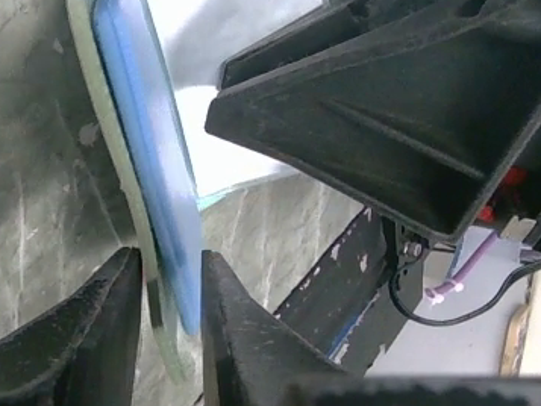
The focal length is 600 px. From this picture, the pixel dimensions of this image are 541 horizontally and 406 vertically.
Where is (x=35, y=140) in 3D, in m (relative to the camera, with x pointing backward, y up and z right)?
(-0.166, 0.018, -0.068)

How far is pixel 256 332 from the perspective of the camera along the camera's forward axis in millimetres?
93

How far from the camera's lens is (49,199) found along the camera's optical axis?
0.570 ft

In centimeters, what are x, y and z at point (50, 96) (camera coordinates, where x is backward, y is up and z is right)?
(-16.8, 3.1, -6.5)

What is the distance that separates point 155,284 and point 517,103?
0.330ft

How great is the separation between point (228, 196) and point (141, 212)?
10.3 centimetres

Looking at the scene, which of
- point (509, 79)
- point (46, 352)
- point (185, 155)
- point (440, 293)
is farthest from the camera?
point (440, 293)

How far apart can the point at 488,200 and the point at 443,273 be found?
1.158 feet

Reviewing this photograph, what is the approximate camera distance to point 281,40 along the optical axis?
190 mm

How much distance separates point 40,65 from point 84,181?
39 mm

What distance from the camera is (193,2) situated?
0.623ft

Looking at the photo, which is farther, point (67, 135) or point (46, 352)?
point (67, 135)

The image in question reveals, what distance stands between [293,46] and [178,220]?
0.074 metres

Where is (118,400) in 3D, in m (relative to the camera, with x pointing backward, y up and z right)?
(-0.098, -0.033, -0.026)

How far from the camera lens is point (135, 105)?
0.447 feet

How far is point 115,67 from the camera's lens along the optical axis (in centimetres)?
13.2

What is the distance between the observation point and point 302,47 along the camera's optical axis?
19.0 centimetres

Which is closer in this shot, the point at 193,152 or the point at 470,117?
the point at 470,117

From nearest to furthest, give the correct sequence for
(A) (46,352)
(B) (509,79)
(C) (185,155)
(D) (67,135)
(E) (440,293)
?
(A) (46,352) → (B) (509,79) → (D) (67,135) → (C) (185,155) → (E) (440,293)

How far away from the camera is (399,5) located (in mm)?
181

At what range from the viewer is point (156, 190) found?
0.145 metres

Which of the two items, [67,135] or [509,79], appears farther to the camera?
[67,135]

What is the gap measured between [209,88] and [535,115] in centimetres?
10.2
